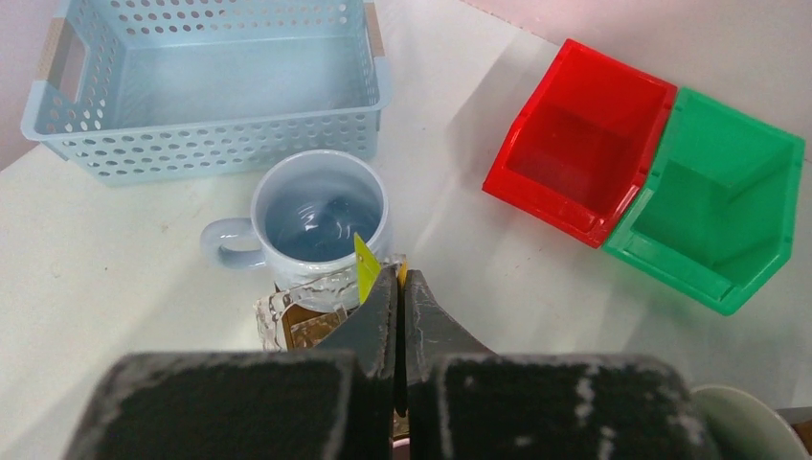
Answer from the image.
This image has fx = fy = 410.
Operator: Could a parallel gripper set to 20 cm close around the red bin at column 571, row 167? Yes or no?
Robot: Yes
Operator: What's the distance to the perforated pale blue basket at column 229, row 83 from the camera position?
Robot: 46.4 cm
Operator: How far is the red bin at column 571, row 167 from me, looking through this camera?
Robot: 44.5 cm
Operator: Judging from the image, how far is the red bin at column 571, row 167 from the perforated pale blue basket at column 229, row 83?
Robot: 39.2 cm
